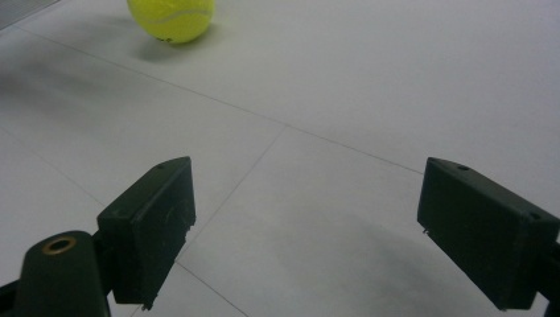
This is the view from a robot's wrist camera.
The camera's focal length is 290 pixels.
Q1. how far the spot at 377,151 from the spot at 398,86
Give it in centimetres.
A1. About 5.4 cm

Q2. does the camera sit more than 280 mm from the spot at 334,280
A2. No

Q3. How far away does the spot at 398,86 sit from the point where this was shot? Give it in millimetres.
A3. About 177 mm

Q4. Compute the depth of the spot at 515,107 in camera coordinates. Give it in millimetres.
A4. About 154 mm

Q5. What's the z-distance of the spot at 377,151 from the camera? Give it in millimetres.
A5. About 149 mm

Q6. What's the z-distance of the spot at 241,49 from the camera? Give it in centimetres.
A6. About 23.0 cm

